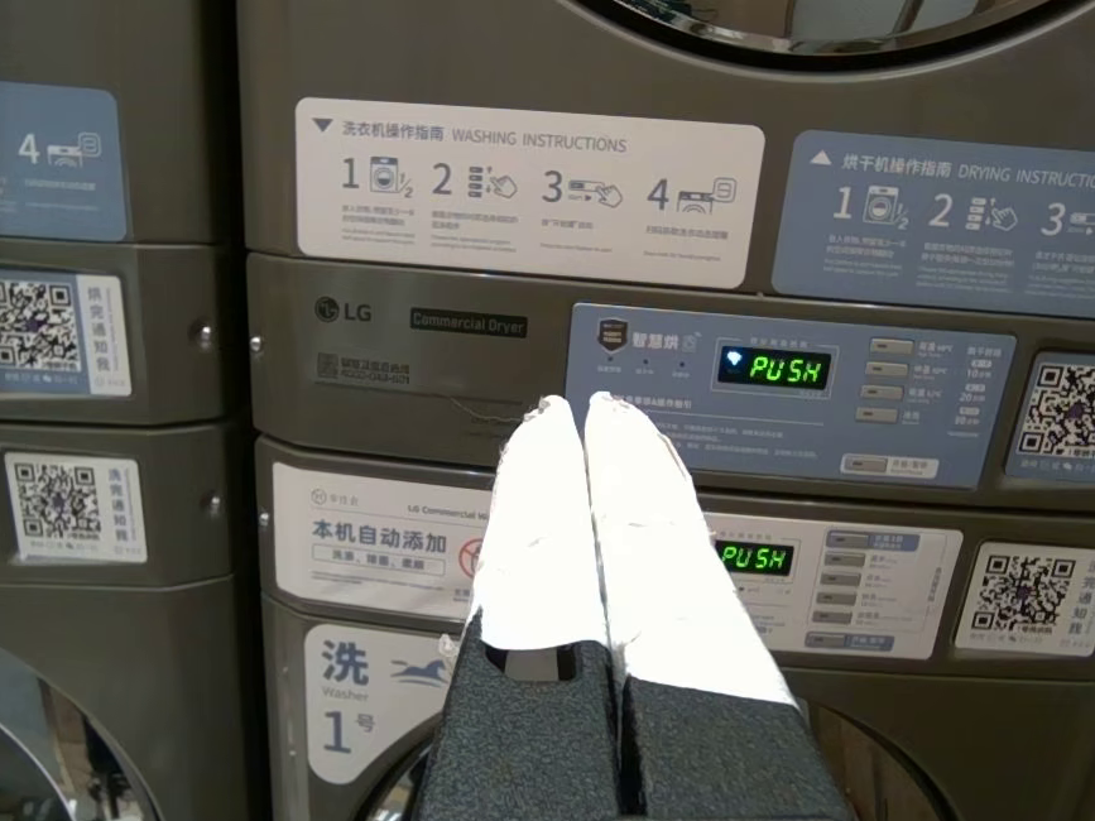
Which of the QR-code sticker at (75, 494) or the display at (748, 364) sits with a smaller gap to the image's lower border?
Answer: the QR-code sticker
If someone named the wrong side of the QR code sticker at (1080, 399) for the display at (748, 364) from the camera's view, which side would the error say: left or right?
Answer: right
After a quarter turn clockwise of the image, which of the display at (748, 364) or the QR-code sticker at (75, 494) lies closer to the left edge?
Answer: the QR-code sticker
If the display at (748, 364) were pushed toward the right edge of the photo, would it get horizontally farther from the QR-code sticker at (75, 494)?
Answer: yes
